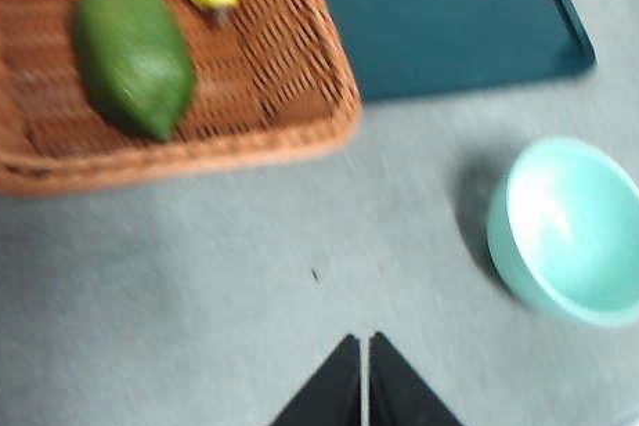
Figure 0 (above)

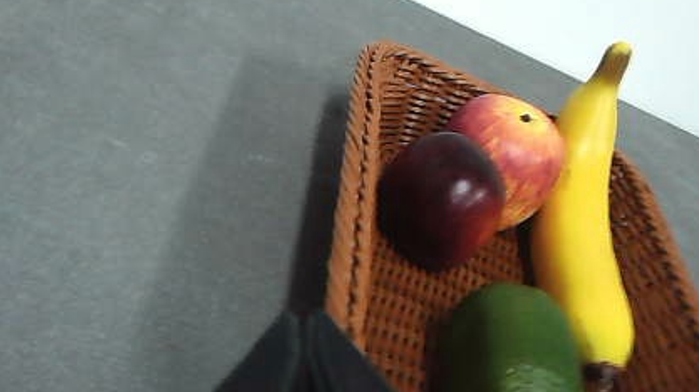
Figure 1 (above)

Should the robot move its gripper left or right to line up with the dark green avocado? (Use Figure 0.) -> left
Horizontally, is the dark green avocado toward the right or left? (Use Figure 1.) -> right
